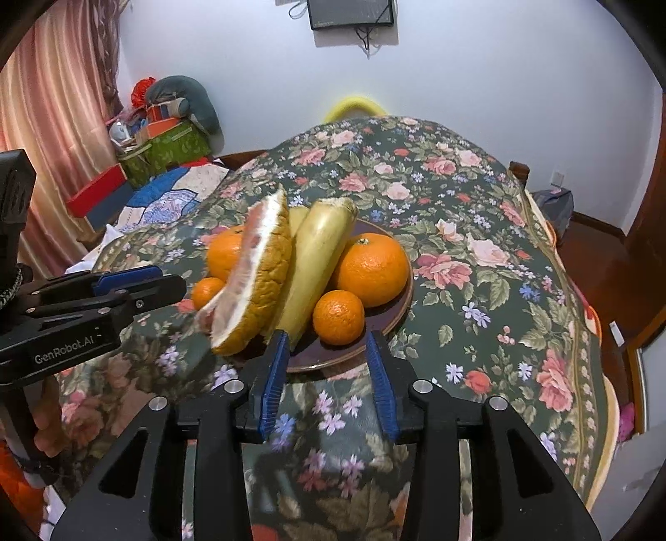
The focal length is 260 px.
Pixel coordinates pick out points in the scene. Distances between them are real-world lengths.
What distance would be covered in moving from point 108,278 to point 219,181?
82.5 cm

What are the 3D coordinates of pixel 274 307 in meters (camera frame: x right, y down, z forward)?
(-0.031, 0.020, 0.157)

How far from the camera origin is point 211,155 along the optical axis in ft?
5.069

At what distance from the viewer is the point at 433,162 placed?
40.6 centimetres

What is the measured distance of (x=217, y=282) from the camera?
0.195 m

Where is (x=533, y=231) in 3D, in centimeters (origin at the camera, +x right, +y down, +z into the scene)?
(31.9, -6.8, 29.4)

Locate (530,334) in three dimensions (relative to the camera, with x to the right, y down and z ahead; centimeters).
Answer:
(18.5, 5.2, 17.2)

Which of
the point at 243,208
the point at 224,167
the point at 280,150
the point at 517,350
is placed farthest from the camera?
the point at 224,167

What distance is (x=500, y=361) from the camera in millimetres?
163

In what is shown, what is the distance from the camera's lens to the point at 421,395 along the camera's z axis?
0.227ft

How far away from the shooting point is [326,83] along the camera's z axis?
3.504 feet

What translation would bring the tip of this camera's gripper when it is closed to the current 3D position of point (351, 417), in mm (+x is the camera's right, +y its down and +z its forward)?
(16, 52, 16)

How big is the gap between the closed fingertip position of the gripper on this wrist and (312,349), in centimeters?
5.0

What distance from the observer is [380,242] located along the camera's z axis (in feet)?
0.609

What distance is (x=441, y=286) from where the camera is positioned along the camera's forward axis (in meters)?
0.210

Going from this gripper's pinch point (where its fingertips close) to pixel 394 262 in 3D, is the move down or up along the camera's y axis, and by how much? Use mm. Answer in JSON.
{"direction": "up", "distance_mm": 46}

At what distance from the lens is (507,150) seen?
40.62 inches

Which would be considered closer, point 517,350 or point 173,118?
point 517,350

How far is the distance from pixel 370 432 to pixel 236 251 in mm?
168

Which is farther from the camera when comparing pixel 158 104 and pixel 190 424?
pixel 158 104

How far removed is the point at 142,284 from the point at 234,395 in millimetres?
100

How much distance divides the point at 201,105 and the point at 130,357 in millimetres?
1590

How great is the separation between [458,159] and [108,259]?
2.186 feet

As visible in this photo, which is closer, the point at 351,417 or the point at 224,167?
the point at 351,417

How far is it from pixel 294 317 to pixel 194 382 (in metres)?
0.104

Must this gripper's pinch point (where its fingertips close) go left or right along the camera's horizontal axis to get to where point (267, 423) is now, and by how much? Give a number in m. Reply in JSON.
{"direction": "left", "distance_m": 0.018}

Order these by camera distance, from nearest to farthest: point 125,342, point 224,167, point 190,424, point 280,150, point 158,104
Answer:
point 190,424, point 125,342, point 280,150, point 224,167, point 158,104
